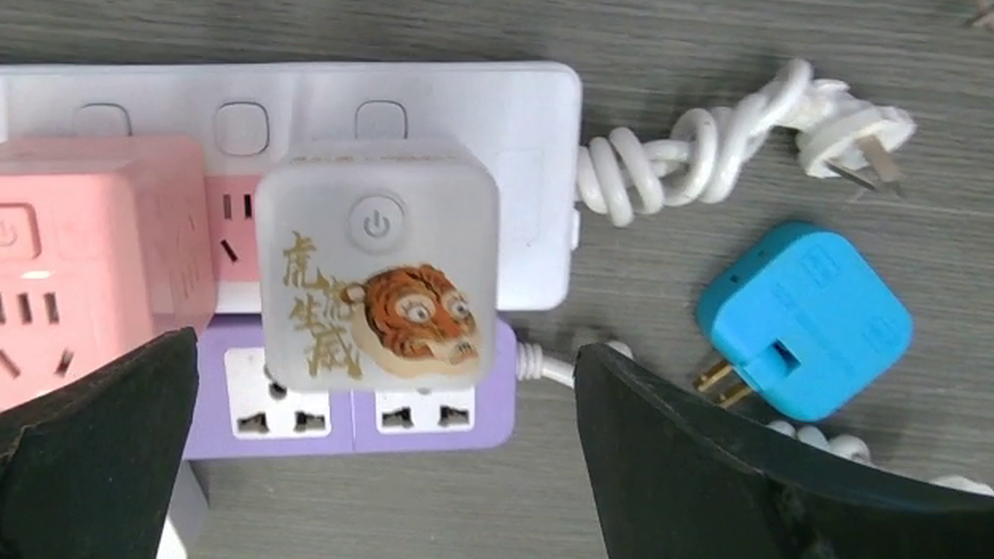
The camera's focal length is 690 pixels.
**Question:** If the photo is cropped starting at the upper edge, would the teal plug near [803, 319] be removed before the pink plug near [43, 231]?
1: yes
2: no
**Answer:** 2

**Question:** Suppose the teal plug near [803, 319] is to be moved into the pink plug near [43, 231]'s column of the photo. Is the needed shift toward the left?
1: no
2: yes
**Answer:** 2

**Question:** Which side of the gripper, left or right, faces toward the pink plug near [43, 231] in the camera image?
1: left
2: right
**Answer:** 1

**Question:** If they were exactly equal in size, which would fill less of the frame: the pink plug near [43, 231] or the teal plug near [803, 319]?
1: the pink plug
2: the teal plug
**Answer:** 2

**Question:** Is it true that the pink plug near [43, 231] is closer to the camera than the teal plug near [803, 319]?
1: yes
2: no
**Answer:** 1

